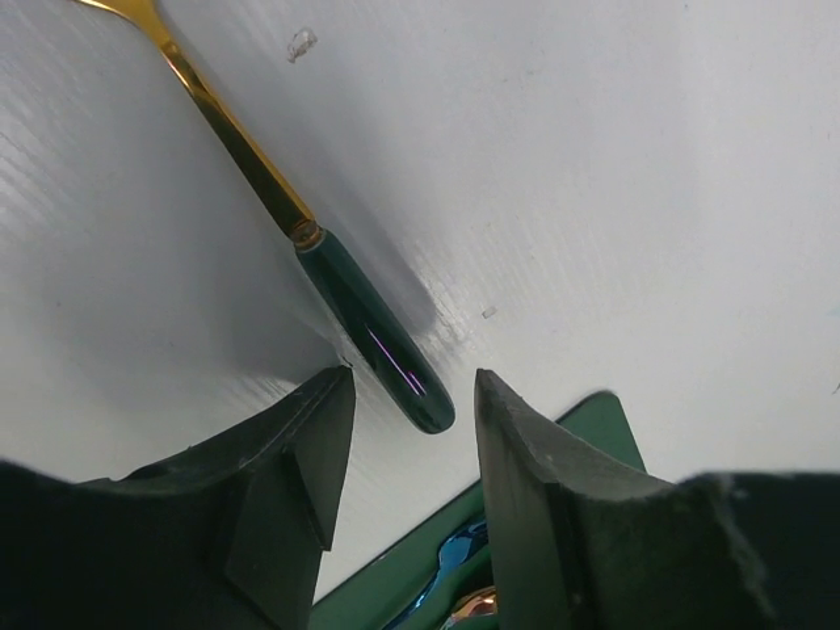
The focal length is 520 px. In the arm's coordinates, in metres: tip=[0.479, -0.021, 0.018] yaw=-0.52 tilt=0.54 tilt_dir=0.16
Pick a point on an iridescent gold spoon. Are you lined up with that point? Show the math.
Iridescent gold spoon: pixel (377, 334)
Where the gripper would land: (409, 375)
Gap right in the image ≈ -0.009 m
Gap up in the image ≈ 0.016 m
Image right, in the arm's axes = (cos(yaw), sin(yaw)) = (cos(-0.52), sin(-0.52)) = (0.868, -0.497)
Image up, in the arm's axes = (-sin(yaw), cos(yaw)) = (0.497, 0.868)
Move = gap right × image right + gap up × image up = -0.009 × (0.868, -0.497) + 0.016 × (0.497, 0.868) = (0.000, 0.018) m
Target = tip + move = (0.479, -0.021) + (0.000, 0.018) = (0.479, -0.003) m
Distance to move = √(0.000² + 0.018²) = 0.018 m
Lined up (within 0.02 m)? 0.018 < 0.02, so yes
